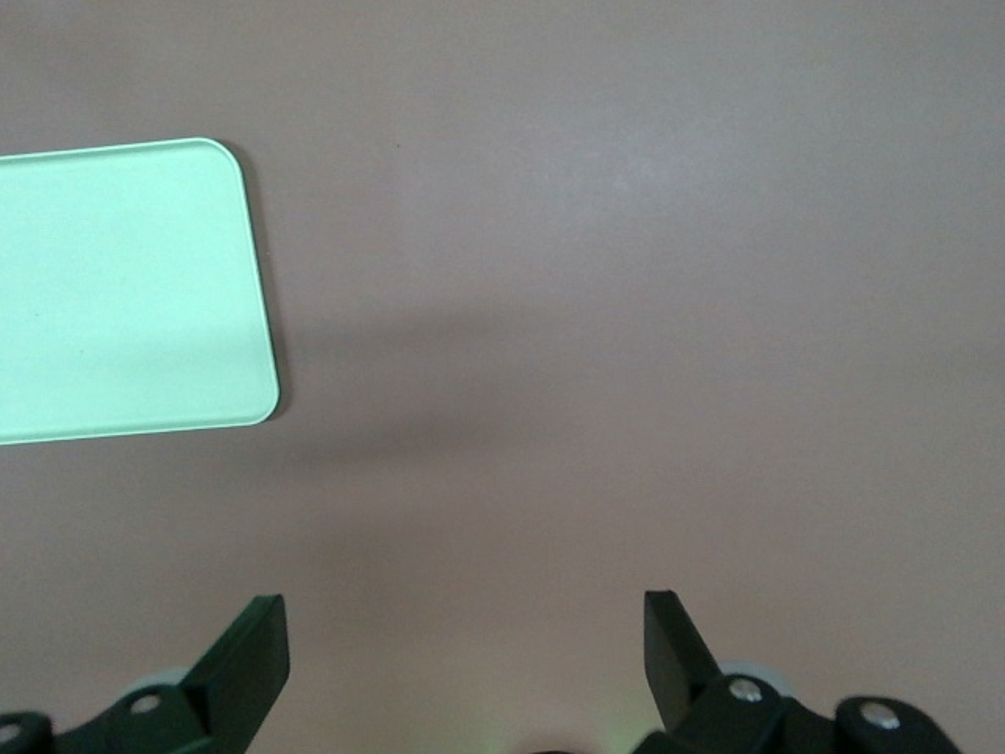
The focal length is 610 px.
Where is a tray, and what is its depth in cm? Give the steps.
Pixel: (134, 325)
Opposite edges: (118, 147), (140, 432)
Apparent size = √((140 − 118)² + (432 − 147)²) = 286 px
Actual size ≈ 26.9 cm
Distance = focal length × actual size / apparent size = 610 × 26.9 / 286 = 57.4 cm
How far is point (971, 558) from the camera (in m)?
0.615
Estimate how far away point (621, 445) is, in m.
0.598
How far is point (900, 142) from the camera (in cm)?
52.7
